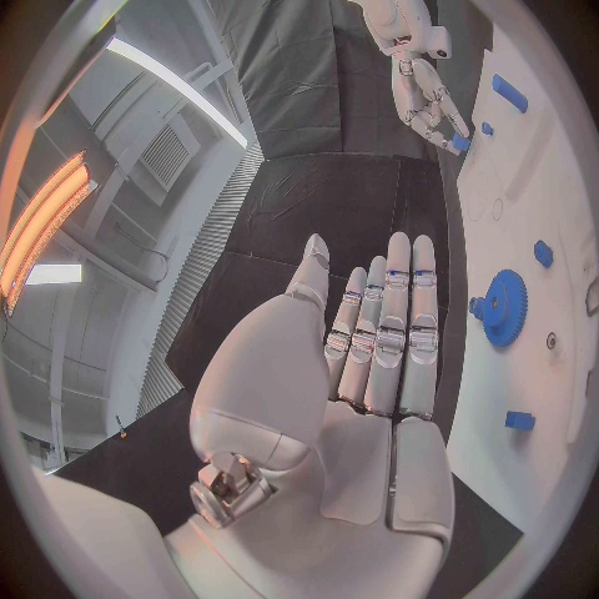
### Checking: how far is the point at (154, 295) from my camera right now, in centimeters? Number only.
129.5

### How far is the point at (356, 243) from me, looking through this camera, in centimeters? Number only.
78.3

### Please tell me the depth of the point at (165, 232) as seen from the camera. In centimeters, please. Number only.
138.8

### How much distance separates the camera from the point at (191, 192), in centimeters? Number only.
148.1

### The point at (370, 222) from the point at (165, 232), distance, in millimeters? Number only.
1918

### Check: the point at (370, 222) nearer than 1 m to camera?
Yes.

